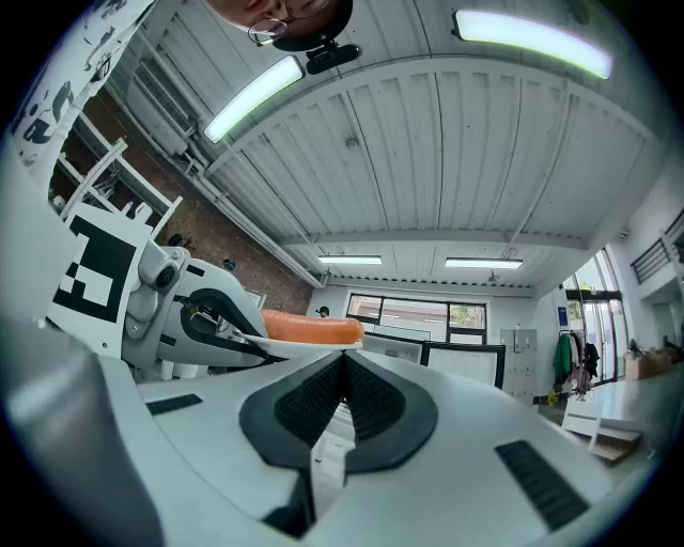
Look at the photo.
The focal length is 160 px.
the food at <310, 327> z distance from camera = 0.5ft
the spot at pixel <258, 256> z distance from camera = 10.2ft
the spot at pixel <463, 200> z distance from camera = 5.2ft
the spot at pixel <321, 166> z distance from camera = 5.6ft
